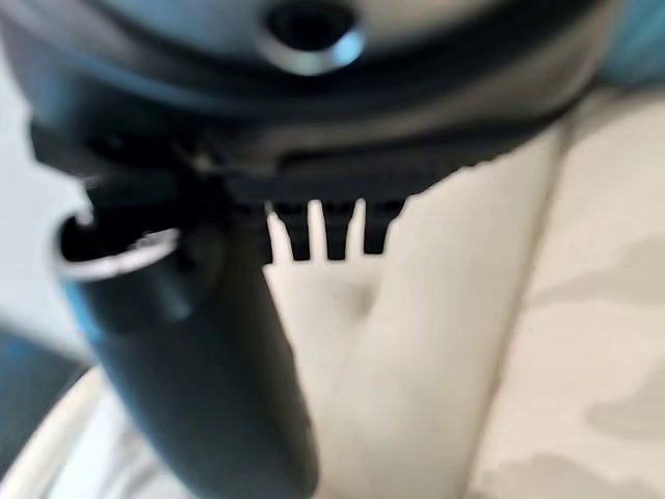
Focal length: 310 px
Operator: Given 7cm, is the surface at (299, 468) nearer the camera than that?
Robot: No
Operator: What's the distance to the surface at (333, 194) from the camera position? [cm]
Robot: 7cm
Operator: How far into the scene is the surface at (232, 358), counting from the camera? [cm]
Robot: 6cm
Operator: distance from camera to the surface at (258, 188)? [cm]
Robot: 6cm
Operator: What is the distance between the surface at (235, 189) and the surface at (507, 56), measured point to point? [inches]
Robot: 2in
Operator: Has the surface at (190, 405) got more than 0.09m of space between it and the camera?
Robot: No
